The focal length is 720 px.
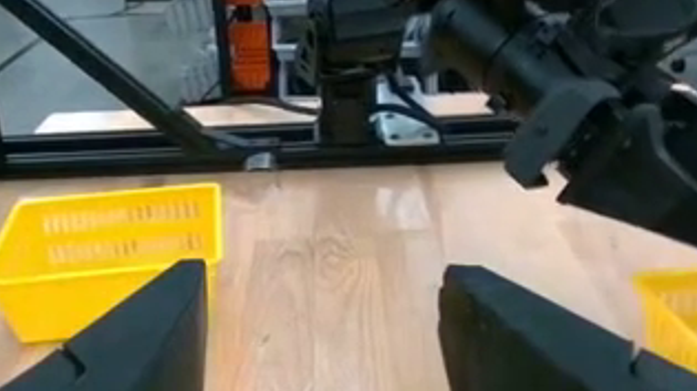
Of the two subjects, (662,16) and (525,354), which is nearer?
(525,354)

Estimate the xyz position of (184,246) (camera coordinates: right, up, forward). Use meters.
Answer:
(-0.126, -0.039, 0.536)

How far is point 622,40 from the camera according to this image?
0.375 meters

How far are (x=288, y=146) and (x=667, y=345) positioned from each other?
376 mm

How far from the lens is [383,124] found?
27.21 inches

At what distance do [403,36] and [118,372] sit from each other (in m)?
0.579

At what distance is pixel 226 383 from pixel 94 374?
367mm

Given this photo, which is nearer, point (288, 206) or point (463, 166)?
point (288, 206)

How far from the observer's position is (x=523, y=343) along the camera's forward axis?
3.20 inches

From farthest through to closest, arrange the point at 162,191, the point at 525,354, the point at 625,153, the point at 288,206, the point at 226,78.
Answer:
the point at 226,78, the point at 288,206, the point at 162,191, the point at 625,153, the point at 525,354

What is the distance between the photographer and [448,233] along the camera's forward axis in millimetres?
567

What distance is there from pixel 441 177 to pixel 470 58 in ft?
0.836

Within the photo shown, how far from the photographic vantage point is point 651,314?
0.412 metres

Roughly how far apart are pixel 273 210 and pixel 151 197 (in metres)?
0.117

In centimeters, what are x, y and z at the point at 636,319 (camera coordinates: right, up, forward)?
(17.5, -7.6, 47.2)

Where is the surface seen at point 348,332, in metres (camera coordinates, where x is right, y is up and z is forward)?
(-0.002, -0.086, 0.460)

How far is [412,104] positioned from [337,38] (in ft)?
0.428

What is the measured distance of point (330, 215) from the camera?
59.6 centimetres

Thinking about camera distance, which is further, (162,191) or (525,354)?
(162,191)

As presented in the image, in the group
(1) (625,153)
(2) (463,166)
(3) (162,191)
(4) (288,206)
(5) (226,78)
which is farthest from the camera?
(5) (226,78)

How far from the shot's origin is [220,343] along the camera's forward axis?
449 millimetres

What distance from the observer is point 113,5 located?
4.227 m

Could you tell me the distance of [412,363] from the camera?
0.433 metres
